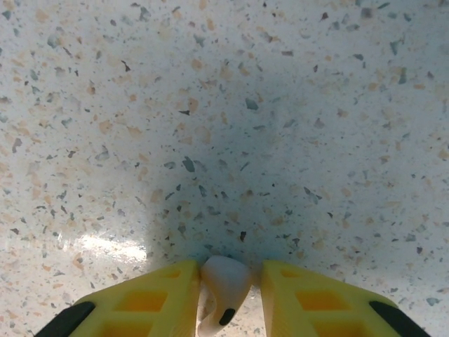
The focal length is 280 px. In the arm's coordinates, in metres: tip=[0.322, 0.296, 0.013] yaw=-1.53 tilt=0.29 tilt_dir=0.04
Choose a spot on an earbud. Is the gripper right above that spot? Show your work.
Earbud: at (221, 277)
Where the gripper would land: (229, 273)
Gap right in the image ≈ -0.003 m
Gap up in the image ≈ 0.002 m
Image right, in the arm's axes = (cos(yaw), sin(yaw)) = (cos(-1.53), sin(-1.53)) = (0.041, -0.999)
Image up, in the arm's axes = (-sin(yaw), cos(yaw)) = (0.999, 0.041)
Move = gap right * image right + gap up * image up = -0.003 * (0.041, -0.999) + 0.002 * (0.999, 0.041) = (0.002, 0.003) m
Goal = tip + move = (0.322, 0.296) + (0.002, 0.003) = (0.324, 0.299) m
Distance to move = sqrt(0.002^2 + 0.003^2) = 0.004 m
Lined up (within 0.02 m)? 0.004 < 0.02, so yes
